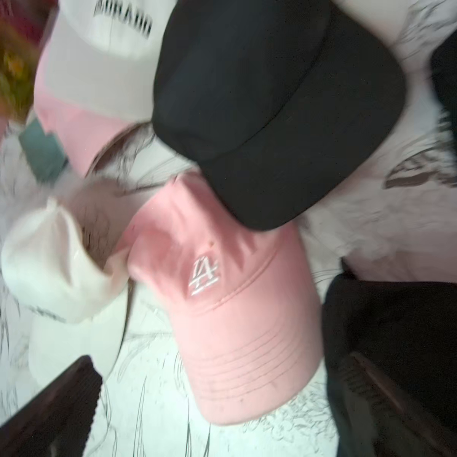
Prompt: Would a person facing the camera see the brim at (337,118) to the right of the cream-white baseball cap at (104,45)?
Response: no

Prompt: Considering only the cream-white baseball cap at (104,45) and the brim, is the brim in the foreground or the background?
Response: the foreground

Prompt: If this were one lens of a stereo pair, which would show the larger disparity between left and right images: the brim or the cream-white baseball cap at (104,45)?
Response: the brim

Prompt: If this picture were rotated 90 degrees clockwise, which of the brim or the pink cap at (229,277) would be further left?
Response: the pink cap

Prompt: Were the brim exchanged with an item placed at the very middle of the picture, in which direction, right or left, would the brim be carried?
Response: left

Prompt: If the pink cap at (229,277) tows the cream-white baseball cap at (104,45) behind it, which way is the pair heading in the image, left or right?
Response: right

